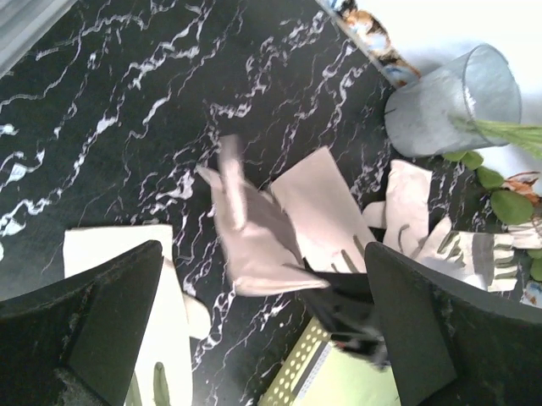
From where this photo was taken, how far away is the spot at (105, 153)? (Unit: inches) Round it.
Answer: Roughly 16 in.
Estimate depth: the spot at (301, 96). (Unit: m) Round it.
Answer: Roughly 0.55 m.
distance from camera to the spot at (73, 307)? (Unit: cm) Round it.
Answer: That's 8 cm.
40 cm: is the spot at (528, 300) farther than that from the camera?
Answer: yes
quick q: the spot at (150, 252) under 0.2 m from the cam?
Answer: yes
